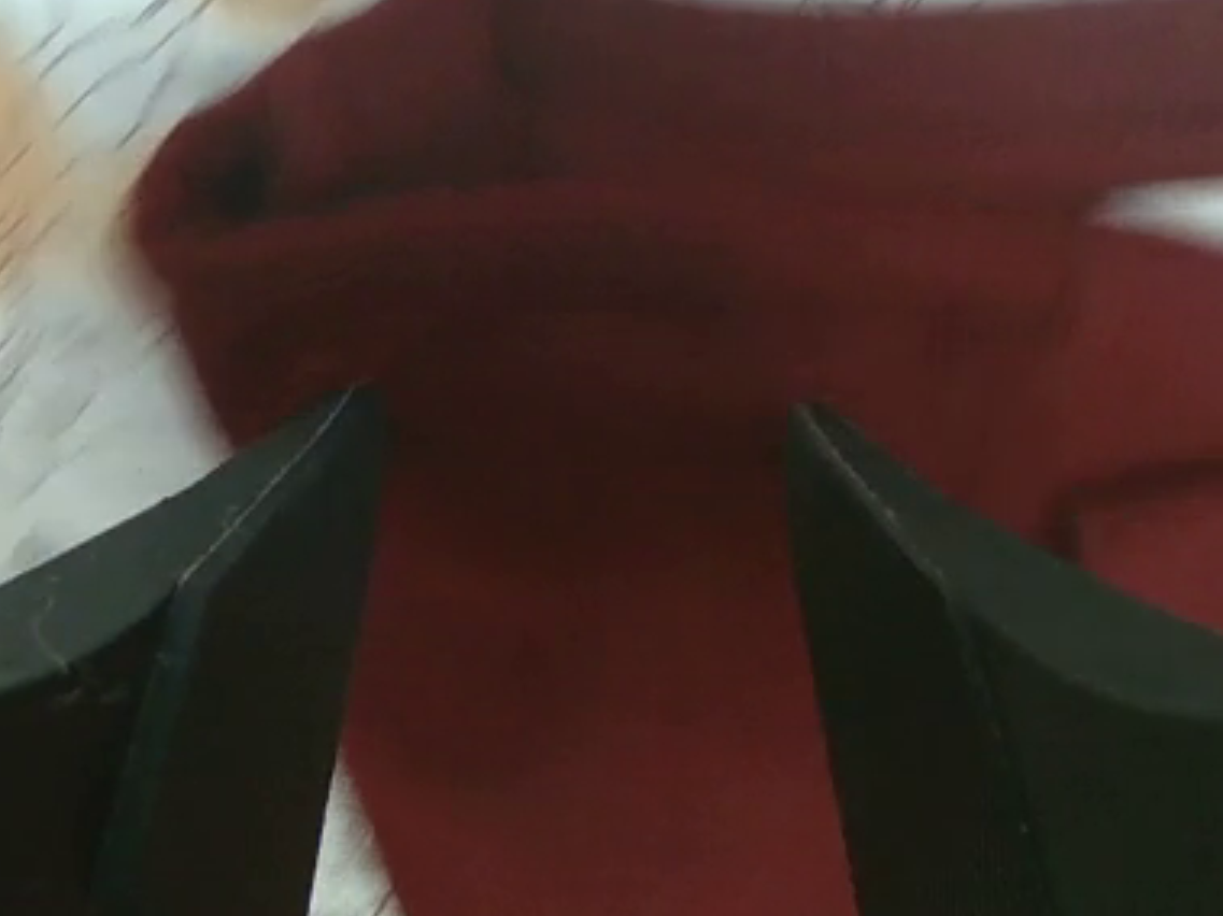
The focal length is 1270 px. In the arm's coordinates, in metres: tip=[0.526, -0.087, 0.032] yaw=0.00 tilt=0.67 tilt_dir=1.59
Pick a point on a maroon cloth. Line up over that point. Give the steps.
Maroon cloth: at (601, 220)
Going straight down, the gripper lands at: (571, 404)
Gap right in the image ≈ 0.004 m
Gap up in the image ≈ 0.023 m
Image right, in the arm's axes = (cos(yaw), sin(yaw)) = (cos(0.00), sin(0.00)) = (1.000, 0.000)
Image up, in the arm's axes = (-sin(yaw), cos(yaw)) = (0.000, 1.000)
Move = gap right × image right + gap up × image up = 0.004 × (1.000, 0.000) + 0.023 × (0.000, 1.000) = (0.004, 0.023) m
Target = tip + move = (0.526, -0.087) + (0.004, 0.023) = (0.530, -0.064) m
Distance to move = √(0.004² + 0.023²) = 0.023 m
Lined up already (within 0.02 m)? 0.023 ≥ 0.02, so no
